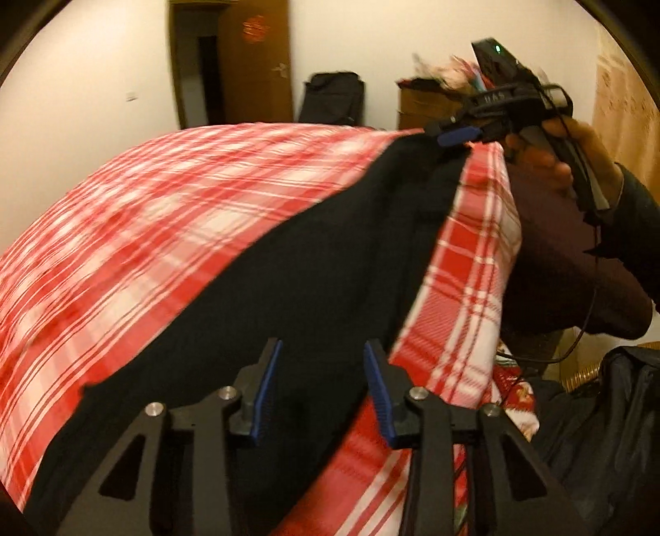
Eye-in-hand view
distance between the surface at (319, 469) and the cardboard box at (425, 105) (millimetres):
1715
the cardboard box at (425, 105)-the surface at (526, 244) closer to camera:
surface at (526, 244)
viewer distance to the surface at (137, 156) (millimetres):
788
